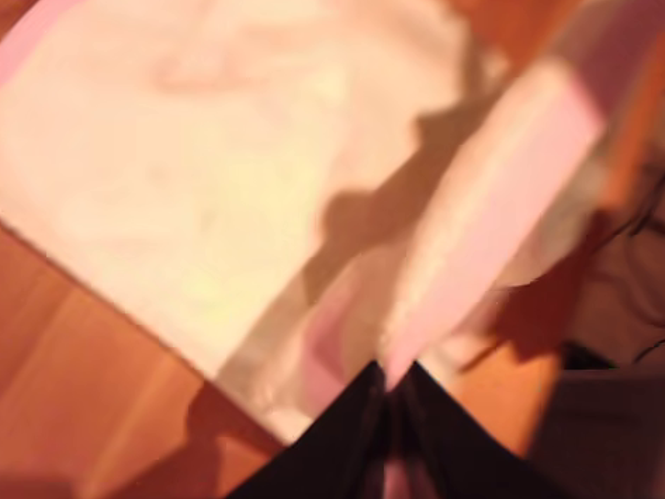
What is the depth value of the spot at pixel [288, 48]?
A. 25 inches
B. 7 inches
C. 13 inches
C
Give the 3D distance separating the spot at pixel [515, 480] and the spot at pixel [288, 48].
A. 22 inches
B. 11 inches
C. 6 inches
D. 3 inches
B
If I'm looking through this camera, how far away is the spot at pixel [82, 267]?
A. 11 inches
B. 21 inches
A
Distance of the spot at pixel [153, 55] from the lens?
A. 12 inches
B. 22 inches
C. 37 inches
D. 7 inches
A
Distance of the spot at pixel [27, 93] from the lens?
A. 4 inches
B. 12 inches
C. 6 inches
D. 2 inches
B
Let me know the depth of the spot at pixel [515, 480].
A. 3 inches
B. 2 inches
A
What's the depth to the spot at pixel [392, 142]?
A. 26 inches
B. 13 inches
B
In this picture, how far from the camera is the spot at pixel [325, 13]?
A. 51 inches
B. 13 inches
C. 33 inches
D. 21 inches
B
